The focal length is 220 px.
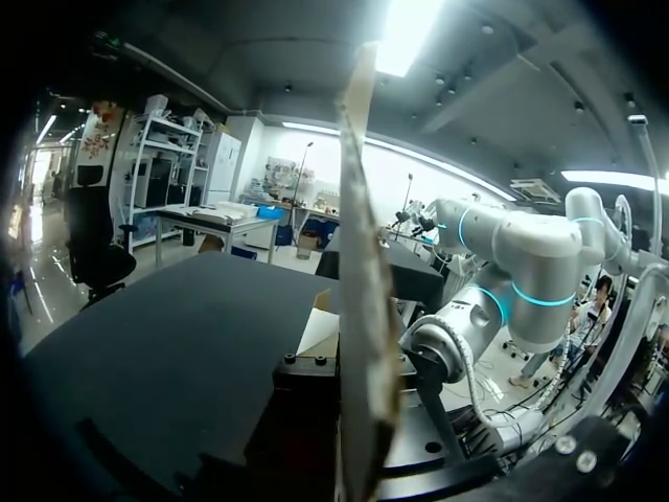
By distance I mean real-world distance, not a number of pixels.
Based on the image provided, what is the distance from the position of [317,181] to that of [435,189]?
259.5cm

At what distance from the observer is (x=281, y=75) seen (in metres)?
2.904

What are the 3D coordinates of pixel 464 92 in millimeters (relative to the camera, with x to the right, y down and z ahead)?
(1555, -2153, 1915)

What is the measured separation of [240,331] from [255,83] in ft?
16.162

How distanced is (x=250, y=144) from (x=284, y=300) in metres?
4.403

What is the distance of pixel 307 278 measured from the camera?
0.713 metres

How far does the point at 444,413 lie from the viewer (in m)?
0.258

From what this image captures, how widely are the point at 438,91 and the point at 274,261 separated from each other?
12.299 feet

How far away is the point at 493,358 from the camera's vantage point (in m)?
1.691

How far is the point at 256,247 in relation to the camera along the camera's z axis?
3526 mm

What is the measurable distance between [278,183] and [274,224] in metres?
2.896

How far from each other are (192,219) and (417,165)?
443.9 centimetres

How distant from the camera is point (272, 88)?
3.422 metres

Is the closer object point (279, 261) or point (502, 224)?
point (502, 224)

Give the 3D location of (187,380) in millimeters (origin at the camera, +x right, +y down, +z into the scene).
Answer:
(-219, 170, 213)

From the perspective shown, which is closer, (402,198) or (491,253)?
(491,253)

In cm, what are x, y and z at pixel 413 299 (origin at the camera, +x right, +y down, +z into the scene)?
(40.9, 24.4, 125.0)

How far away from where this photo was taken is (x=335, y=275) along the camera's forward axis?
46.59 inches

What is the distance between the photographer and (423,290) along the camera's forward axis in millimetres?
1230

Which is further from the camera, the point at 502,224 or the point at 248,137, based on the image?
the point at 248,137

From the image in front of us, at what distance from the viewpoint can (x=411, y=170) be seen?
4349 millimetres

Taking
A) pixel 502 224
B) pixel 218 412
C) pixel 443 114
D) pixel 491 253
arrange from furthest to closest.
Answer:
pixel 443 114
pixel 491 253
pixel 502 224
pixel 218 412

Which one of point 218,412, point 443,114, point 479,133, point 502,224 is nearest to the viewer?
point 218,412
